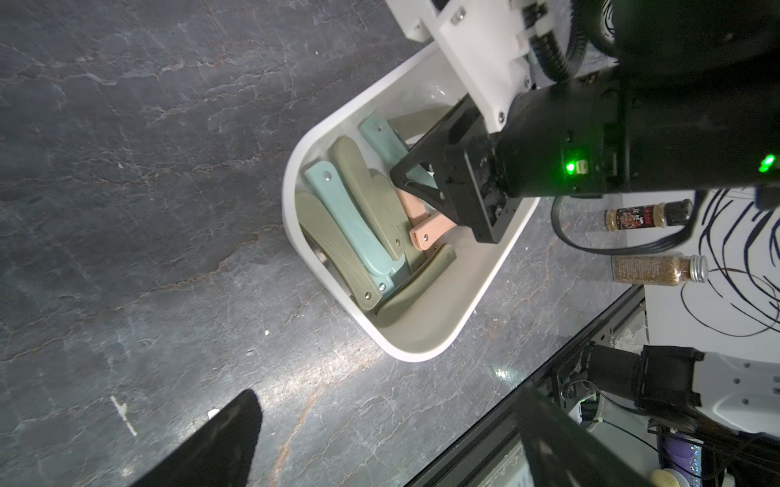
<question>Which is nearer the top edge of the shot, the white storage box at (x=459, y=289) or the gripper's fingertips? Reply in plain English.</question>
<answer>The white storage box at (x=459, y=289) is nearer the top of the shot than the gripper's fingertips.</answer>
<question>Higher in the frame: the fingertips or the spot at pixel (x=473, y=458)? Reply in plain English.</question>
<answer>The fingertips are higher in the frame.</answer>
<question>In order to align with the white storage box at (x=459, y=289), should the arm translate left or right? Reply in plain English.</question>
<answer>In this image, the white storage box at (x=459, y=289) sits on the gripper's right.</answer>
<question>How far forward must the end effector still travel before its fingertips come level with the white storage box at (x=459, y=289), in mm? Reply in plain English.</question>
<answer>Along the tool axis, the white storage box at (x=459, y=289) sits beyond the tool tip by 129 mm.</answer>
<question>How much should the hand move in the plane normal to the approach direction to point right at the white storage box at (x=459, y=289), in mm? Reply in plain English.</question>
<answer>The in-plane displacement from the gripper axis to the white storage box at (x=459, y=289) amounts to 62 mm right and 48 mm down.</answer>
